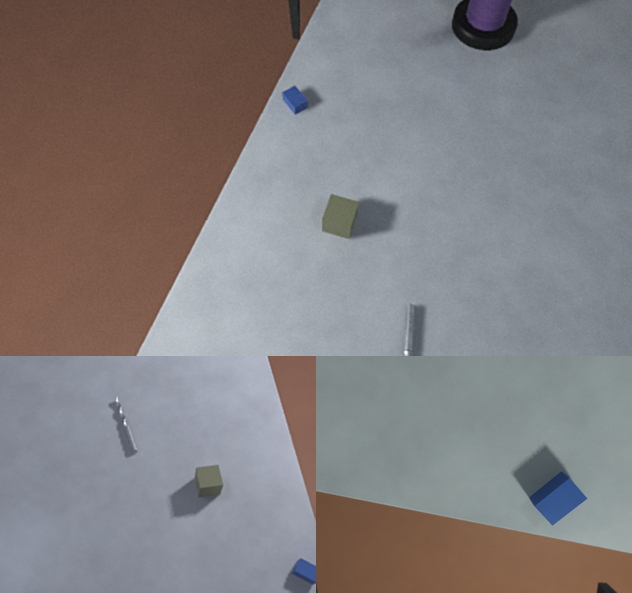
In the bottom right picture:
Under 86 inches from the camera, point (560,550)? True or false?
true
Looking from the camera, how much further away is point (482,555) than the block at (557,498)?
38.0 inches
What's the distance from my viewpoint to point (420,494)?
8.4 inches
